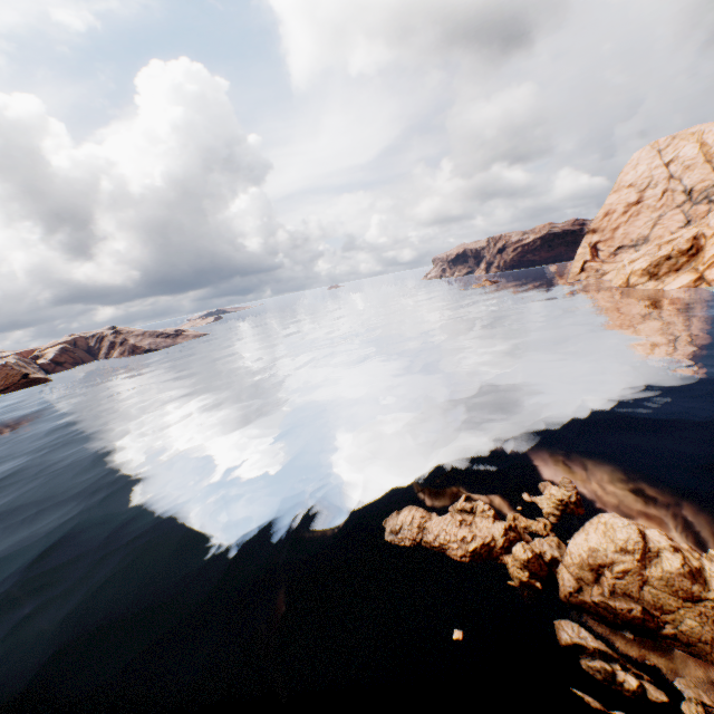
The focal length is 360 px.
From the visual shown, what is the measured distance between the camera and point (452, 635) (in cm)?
1210

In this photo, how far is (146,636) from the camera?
14.4m

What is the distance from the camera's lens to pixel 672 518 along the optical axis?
48.9 feet

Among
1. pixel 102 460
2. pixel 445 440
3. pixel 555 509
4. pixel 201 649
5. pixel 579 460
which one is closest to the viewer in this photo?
pixel 201 649

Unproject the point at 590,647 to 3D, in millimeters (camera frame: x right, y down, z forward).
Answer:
(6844, 8509, 10453)

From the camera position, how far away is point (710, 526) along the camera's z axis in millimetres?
14211

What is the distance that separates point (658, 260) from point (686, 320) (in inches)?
1086

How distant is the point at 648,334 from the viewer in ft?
124

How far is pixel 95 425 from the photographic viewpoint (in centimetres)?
4584

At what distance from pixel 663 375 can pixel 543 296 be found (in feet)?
163

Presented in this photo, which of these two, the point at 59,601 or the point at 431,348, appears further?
the point at 431,348

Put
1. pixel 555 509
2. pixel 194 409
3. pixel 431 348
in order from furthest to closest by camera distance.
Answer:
pixel 431 348
pixel 194 409
pixel 555 509

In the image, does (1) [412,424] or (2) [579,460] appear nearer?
(2) [579,460]

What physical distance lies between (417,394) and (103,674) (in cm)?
2717

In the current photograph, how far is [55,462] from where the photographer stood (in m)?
35.8

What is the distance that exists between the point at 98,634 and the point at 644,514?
23.7 m

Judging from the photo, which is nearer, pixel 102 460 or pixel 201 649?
pixel 201 649

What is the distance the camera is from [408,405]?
32.0 metres

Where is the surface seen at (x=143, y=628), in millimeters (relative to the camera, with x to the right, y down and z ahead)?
(-8874, 11283, 14828)

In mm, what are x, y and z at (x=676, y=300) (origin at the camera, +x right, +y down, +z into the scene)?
(43842, -7728, 48969)

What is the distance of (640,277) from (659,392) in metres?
48.9

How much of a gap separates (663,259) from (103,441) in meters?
85.1

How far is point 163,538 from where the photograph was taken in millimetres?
20406
